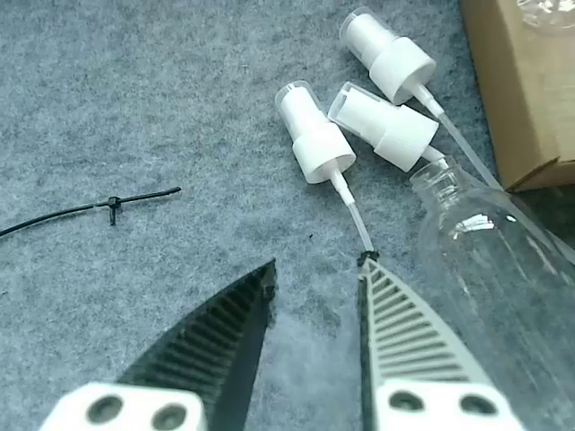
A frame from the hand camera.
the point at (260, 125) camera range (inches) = 7.6
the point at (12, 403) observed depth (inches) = 7.7
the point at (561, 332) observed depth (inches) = 5.8
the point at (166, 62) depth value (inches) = 8.2
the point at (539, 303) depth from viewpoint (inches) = 5.8
